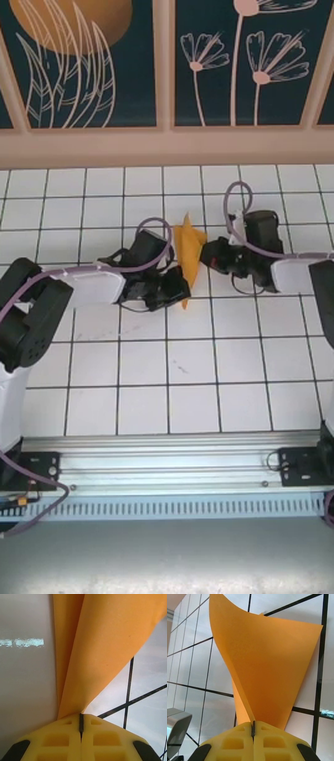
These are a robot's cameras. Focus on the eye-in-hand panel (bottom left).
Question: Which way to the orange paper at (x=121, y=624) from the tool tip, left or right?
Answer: Hmm, right.

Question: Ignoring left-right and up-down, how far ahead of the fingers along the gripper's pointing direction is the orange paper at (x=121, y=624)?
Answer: 0.6 centimetres ahead.

